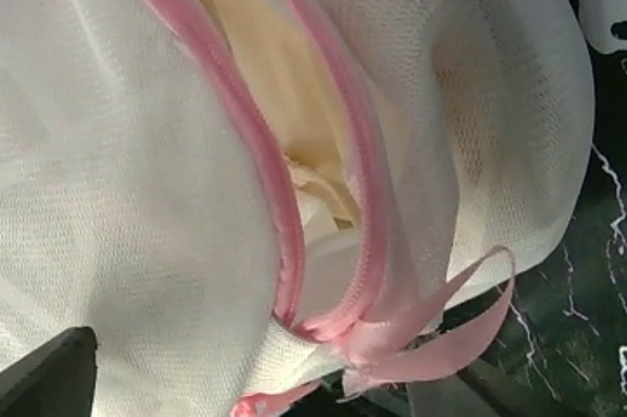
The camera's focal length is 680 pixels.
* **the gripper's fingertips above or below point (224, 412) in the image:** above
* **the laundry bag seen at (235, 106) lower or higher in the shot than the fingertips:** higher
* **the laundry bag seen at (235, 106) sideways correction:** left: 0.2cm
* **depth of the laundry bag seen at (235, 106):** 12.5cm
